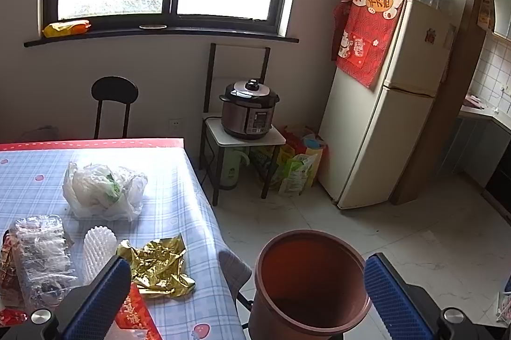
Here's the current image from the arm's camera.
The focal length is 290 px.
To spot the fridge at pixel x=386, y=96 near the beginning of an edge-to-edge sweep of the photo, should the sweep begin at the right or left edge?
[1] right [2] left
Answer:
[1]
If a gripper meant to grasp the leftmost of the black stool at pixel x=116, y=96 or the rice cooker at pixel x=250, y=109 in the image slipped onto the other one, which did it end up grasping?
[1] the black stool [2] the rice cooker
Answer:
[2]
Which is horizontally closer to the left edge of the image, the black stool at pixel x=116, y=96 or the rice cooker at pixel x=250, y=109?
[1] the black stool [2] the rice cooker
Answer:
[1]
